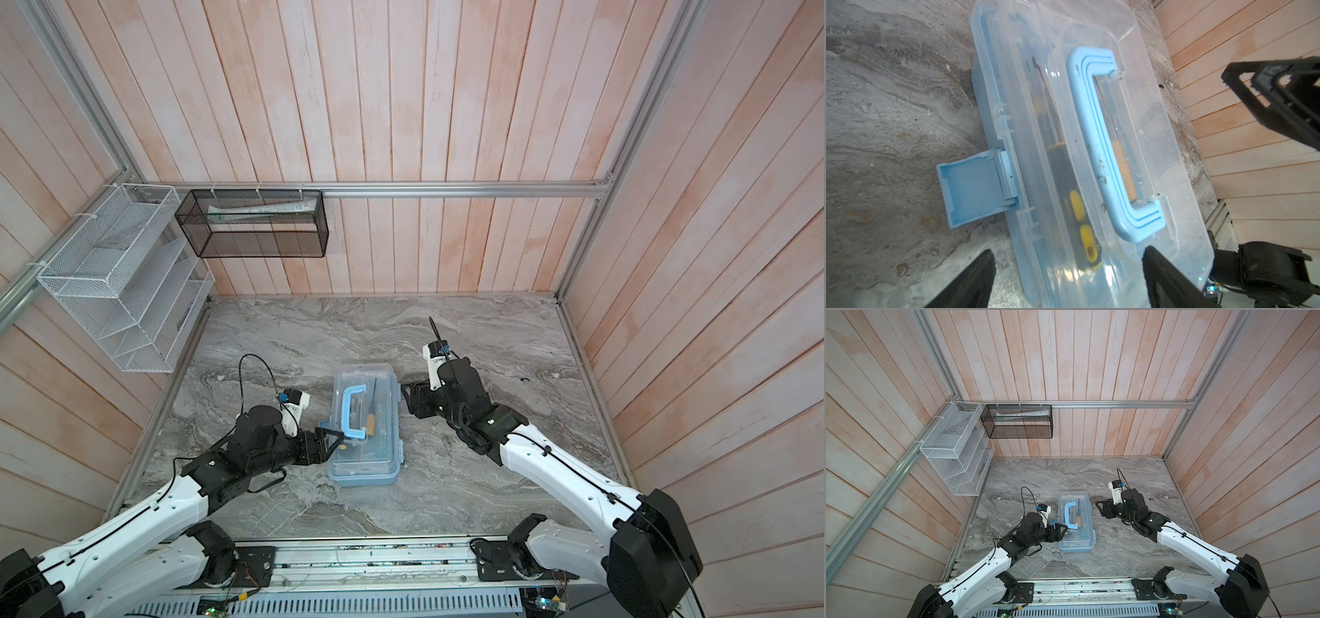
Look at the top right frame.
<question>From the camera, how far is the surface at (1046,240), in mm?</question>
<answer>around 117 millimeters</answer>
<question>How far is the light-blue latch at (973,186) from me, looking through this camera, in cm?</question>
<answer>around 14.2 centimeters</answer>
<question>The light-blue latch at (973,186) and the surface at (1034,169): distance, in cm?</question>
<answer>around 6.3 centimeters</answer>
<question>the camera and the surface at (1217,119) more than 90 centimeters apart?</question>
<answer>no</answer>
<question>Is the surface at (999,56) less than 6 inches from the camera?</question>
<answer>yes</answer>
